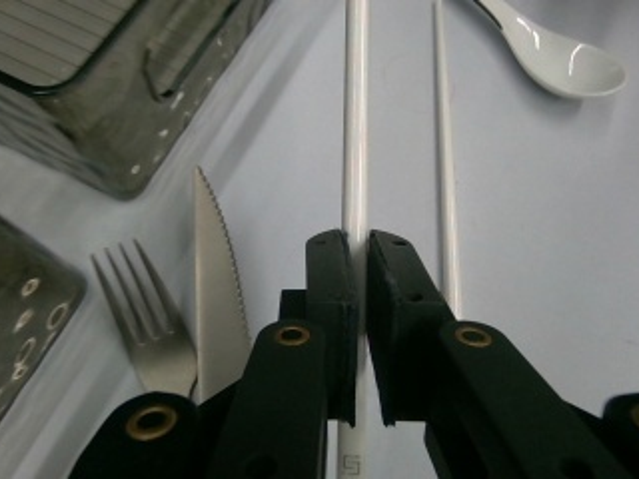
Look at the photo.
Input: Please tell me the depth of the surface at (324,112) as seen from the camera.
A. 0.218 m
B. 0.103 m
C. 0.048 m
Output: A
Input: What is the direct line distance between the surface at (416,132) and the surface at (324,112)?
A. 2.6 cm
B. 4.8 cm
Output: B
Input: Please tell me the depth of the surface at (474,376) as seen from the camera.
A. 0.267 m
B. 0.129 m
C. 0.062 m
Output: C
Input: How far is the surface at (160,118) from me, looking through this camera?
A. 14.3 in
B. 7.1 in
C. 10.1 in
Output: B
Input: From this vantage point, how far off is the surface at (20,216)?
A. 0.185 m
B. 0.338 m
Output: A
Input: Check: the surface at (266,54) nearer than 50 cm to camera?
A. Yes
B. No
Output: A
